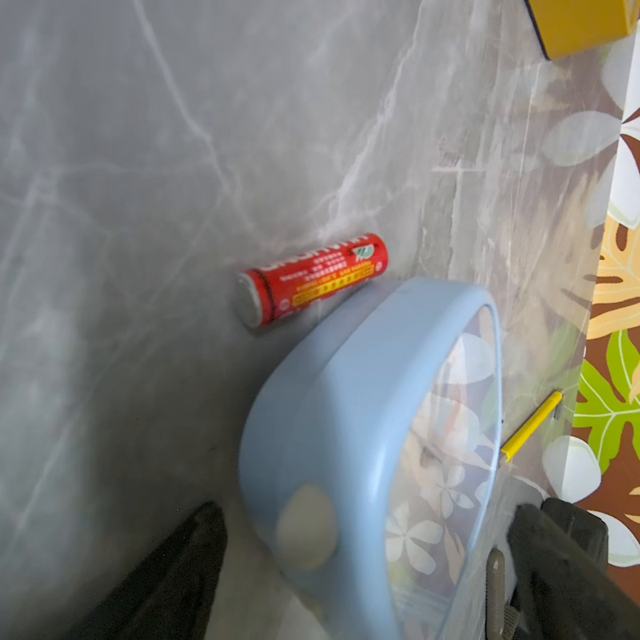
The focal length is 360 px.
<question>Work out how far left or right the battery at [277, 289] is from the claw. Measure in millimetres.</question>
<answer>left by 22mm</answer>
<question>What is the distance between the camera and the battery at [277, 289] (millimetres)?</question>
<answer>roughly 87mm</answer>
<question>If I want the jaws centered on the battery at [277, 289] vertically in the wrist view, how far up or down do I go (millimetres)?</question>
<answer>up by 55mm</answer>
